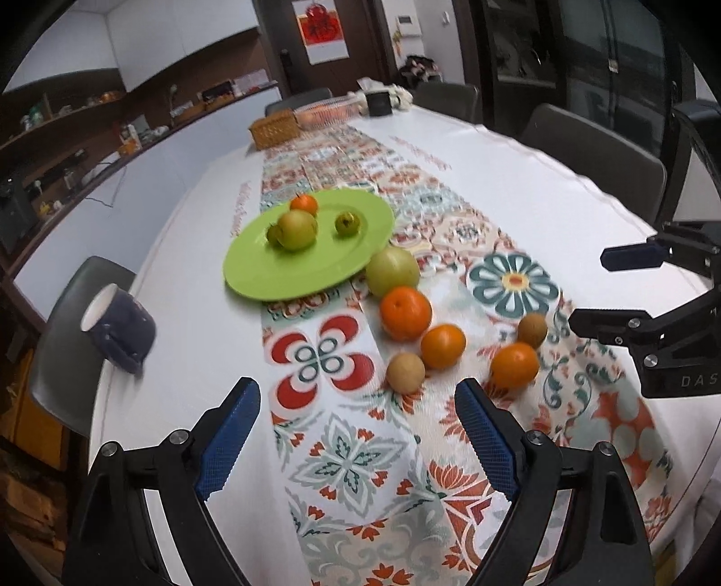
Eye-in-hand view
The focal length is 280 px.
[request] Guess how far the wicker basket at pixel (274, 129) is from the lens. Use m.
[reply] Roughly 0.758 metres
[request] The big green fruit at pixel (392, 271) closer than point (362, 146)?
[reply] Yes
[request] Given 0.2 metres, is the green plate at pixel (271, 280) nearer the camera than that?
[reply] No
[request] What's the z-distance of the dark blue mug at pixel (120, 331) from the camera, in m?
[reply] Roughly 0.237 metres
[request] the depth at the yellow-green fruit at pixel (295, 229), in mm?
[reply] Roughly 299 millimetres
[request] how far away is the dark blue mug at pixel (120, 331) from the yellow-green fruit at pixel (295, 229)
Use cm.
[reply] Roughly 24.9 centimetres
